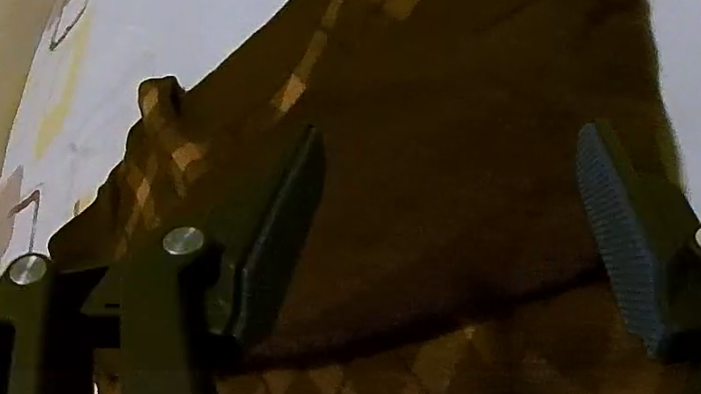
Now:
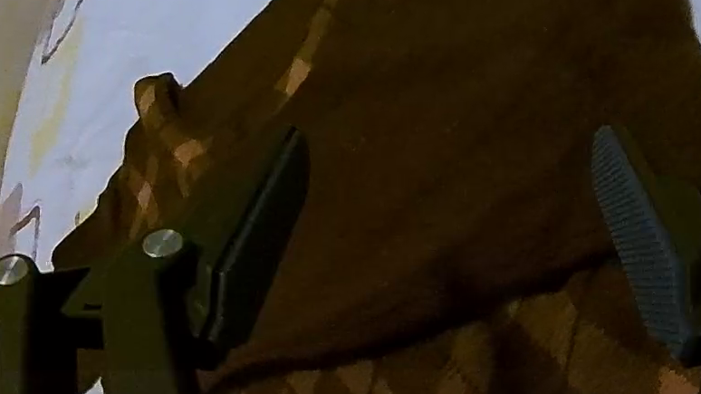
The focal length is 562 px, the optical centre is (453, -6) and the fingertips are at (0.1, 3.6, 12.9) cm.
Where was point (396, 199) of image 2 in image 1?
[374, 217]
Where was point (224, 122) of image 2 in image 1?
[222, 128]
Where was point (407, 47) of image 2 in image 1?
[394, 76]
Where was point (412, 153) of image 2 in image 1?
[392, 176]
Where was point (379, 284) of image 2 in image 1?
[353, 296]
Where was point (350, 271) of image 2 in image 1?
[328, 281]
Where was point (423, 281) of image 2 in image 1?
[400, 289]
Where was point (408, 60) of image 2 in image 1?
[394, 88]
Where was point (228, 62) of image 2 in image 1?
[229, 71]
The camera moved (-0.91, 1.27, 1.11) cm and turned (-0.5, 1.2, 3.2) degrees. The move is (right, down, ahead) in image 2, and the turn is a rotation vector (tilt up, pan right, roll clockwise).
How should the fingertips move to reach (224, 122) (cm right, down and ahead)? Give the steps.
Match in image 1: (222, 128)
Lens distortion: too large to triangulate
Estimated depth ≈ 28.8 cm
Right of the camera ≈ -12.8 cm
Down from the camera ≈ 7.1 cm
Offset = (right, down, depth) − fingertips = (-12.8, 7.1, 28.8) − (0.1, 3.6, 12.9) = (-12.9, 3.5, 15.9) cm
Between the fingers? no
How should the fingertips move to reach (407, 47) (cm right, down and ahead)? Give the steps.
Match in image 1: (394, 76)
Lens distortion: small
Corrected for the turn = (394, 76) rotated by (0.5, -1.2, -3.2) degrees = (387, 75)
Parallax in y = 75 − 47 = 28 px
Pixels from centre = 75 − (-6) = 81 px
Depth = (focal length × move down − pixels from centre × move ahead) ÷ parallax = (562 × 1.27 − 81 × 1.11) ÷ 28 = (713.74 − 89.91) ÷ 28 = 623.83 ÷ 28 = 22.3 cm
Right of the camera = (x − centre x) × depth ÷ focal length = (407 − 453) × 22.3 ÷ 562 = -1.8 cm
Down from the camera = (y − centre y) × depth ÷ focal length = (47 − (-6)) × 22.3 ÷ 562 = 2.1 cm
Offset = (right, down, depth) − fingertips = (-1.8, 2.1, 22.3) − (0.1, 3.6, 12.9) = (-1.9, -1.5, 9.4) cm
Between the fingers? no
